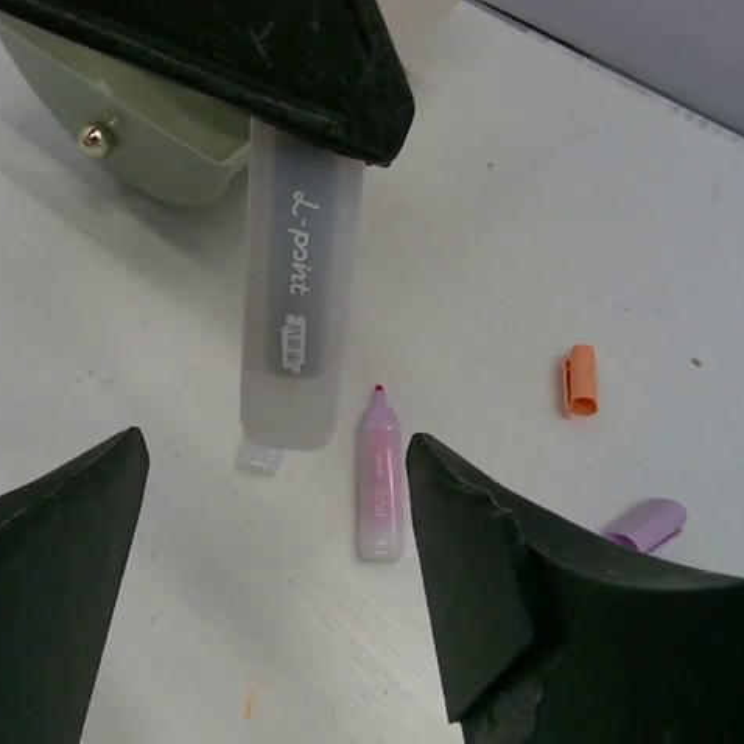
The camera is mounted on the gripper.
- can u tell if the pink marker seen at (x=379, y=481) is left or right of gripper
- Hmm, right.
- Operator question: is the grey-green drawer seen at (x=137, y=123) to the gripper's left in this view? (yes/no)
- Yes
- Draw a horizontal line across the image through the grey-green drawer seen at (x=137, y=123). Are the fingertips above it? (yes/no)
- No.
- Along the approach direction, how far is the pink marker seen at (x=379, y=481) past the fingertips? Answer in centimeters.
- About 8.8cm along the axis.
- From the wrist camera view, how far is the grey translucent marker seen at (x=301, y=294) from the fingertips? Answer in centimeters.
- I'd put it at 4.0cm.
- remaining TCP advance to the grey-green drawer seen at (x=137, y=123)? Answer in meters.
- 0.270m.
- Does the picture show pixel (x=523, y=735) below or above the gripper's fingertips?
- Pixel (x=523, y=735) appears below the gripper's fingertips in the picture.
